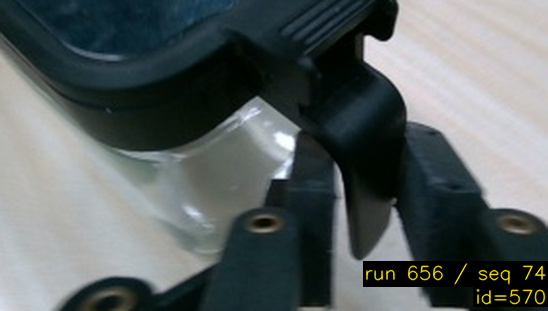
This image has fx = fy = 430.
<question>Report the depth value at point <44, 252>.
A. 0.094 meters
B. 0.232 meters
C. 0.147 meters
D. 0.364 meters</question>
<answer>C. 0.147 meters</answer>
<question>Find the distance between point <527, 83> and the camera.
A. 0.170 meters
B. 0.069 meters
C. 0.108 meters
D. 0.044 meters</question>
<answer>A. 0.170 meters</answer>
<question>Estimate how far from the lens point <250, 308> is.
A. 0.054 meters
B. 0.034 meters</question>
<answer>A. 0.054 meters</answer>
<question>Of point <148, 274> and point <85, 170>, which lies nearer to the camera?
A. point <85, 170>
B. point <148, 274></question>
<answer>B. point <148, 274></answer>
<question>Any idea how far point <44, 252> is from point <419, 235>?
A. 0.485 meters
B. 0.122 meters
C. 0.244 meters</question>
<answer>B. 0.122 meters</answer>
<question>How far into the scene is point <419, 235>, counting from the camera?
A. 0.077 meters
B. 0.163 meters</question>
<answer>A. 0.077 meters</answer>
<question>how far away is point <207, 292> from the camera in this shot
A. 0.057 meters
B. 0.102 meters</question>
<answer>A. 0.057 meters</answer>
